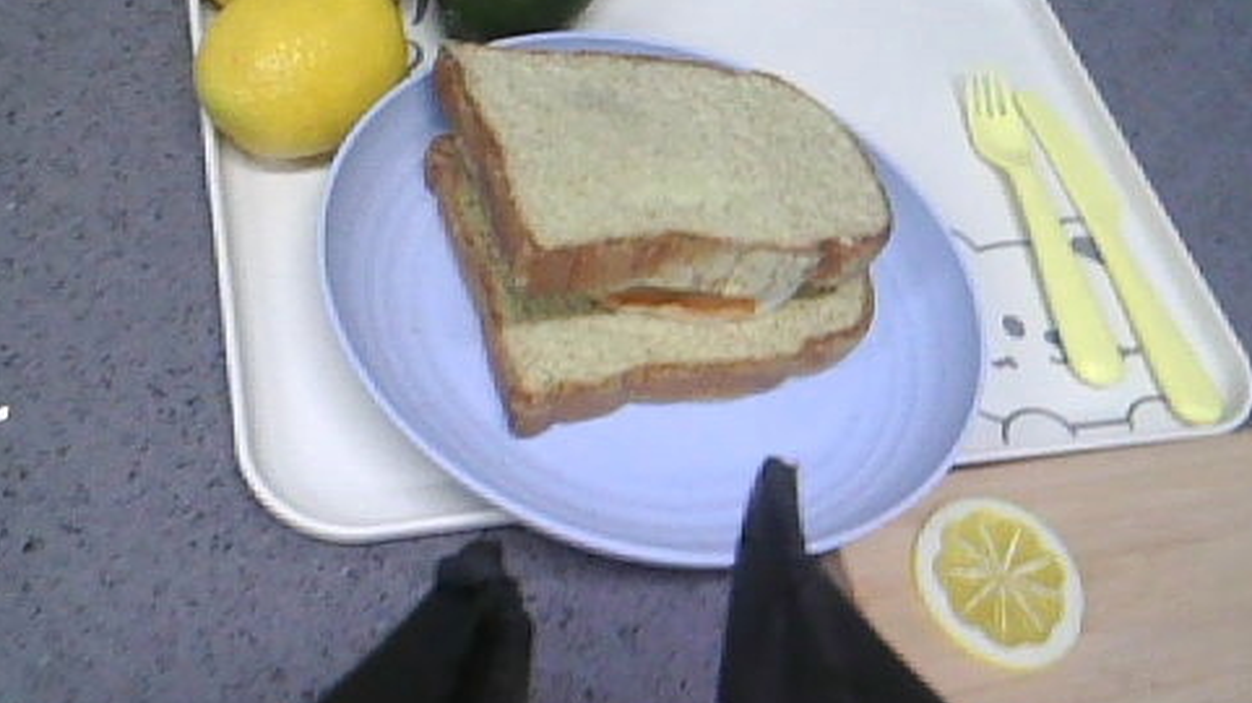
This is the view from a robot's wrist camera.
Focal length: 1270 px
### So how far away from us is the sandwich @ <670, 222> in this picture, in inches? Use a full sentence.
The distance between the lens and the sandwich @ <670, 222> is 14.8 inches.

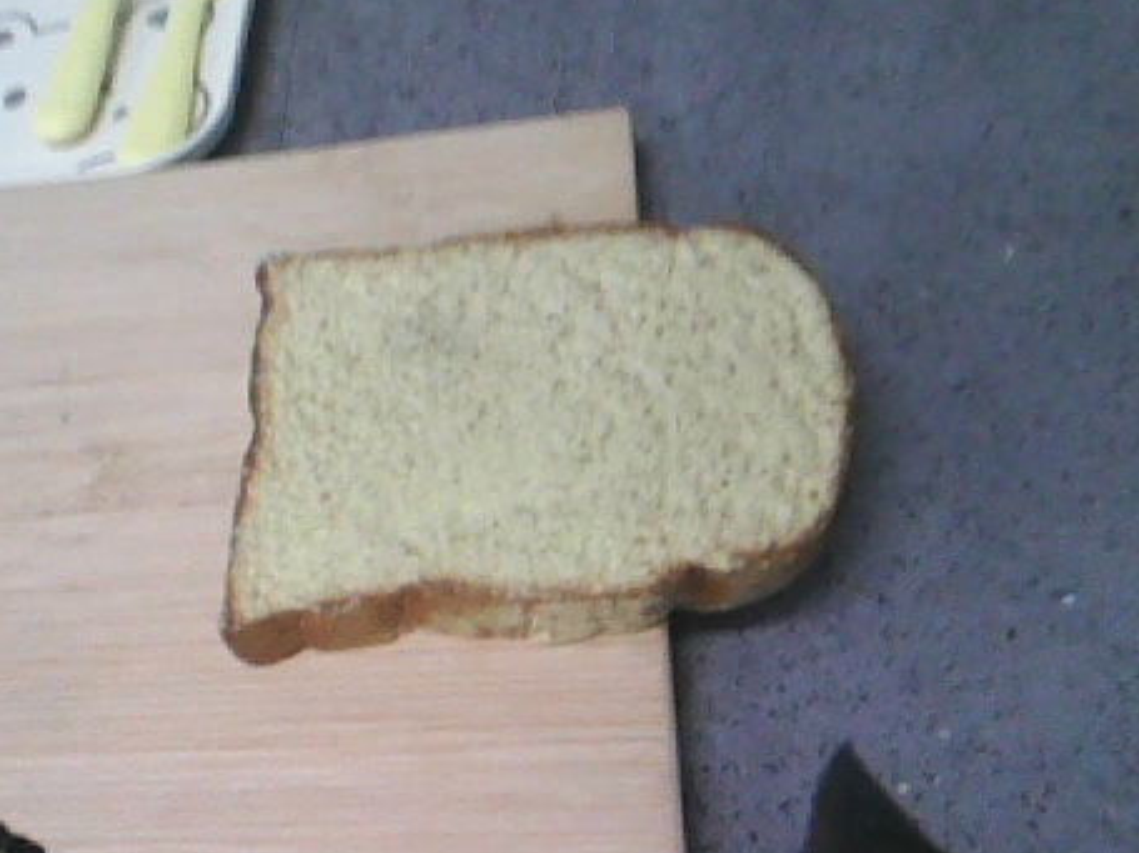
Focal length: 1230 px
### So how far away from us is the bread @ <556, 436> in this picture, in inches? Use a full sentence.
The distance between the lens and the bread @ <556, 436> is 11.1 inches.

